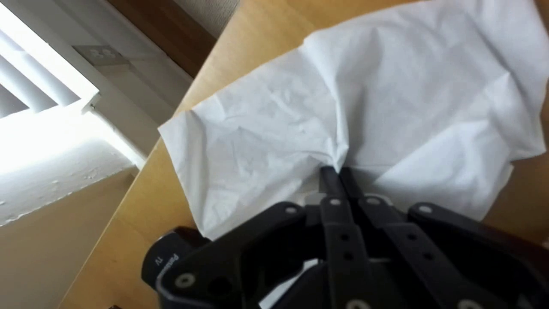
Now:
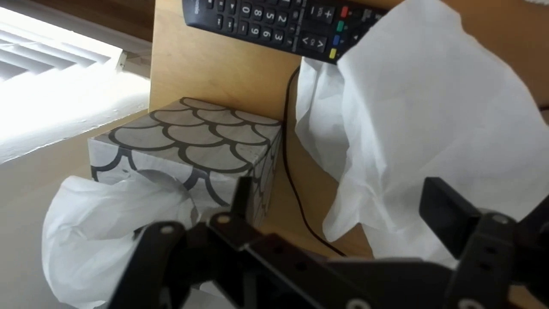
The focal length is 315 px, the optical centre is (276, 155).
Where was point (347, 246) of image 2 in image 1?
out of view
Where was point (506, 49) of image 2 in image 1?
out of view
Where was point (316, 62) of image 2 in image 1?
out of view
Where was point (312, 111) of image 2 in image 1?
out of view
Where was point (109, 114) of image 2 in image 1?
[42, 189]
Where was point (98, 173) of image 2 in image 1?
out of view
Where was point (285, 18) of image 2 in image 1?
out of view
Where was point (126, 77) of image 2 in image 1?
[91, 121]
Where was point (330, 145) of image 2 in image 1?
out of view
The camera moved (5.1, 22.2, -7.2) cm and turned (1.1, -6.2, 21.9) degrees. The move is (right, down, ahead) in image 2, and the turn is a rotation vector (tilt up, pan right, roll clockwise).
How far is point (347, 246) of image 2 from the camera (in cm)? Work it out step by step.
Same point in image 1: out of view, so can't triangulate
Depth by eye ~ 35.6 cm
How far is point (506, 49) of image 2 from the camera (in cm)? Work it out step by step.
Same point in image 1: out of view, so can't triangulate
Depth by eye ~ 25.3 cm
